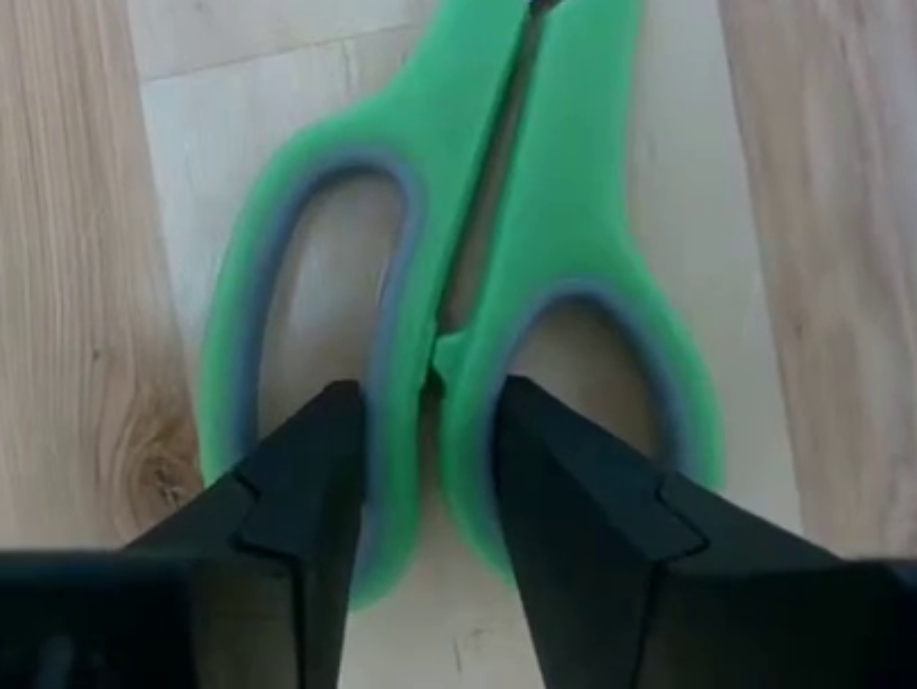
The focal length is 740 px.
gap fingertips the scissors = 4.1cm
